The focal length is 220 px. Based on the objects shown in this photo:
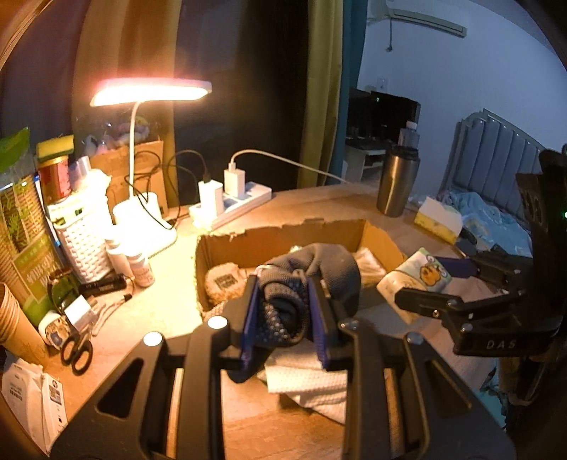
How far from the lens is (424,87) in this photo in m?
1.375

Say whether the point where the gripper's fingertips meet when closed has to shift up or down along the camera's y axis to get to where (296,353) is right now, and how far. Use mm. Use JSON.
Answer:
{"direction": "down", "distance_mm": 94}

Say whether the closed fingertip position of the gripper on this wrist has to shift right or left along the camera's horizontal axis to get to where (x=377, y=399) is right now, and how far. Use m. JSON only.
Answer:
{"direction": "right", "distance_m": 0.026}

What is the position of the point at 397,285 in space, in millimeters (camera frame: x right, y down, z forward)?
(92, 45, 152)

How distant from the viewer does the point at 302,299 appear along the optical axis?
10.8 cm

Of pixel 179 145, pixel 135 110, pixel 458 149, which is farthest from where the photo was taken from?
pixel 458 149

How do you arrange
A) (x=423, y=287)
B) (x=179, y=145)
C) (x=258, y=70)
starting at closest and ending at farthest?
1. (x=423, y=287)
2. (x=179, y=145)
3. (x=258, y=70)

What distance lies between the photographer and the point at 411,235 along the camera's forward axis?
42.6cm

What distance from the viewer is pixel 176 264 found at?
12.45 inches

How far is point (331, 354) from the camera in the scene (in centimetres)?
6.4

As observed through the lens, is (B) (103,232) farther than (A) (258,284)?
Yes

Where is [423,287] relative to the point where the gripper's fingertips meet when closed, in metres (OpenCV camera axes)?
(0.117, 0.013, 0.016)

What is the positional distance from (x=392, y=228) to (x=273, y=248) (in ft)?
0.975

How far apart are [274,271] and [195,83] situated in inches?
9.46

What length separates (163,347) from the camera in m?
0.061

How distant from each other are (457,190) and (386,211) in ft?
5.890

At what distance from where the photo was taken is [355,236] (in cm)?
34.9

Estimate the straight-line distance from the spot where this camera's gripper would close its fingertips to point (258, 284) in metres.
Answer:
0.024

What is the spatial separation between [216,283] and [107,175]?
28.0cm

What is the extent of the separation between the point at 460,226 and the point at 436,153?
178.7 cm

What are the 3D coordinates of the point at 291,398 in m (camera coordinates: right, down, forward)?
(0.009, 0.162, 0.161)

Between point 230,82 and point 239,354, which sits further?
point 230,82

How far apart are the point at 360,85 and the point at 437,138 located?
2.995ft

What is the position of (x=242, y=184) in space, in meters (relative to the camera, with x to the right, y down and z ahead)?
(-0.085, -0.096, 0.460)

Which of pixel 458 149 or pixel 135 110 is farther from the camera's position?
pixel 458 149

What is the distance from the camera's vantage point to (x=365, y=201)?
551mm

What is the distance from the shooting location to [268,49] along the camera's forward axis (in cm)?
84.6
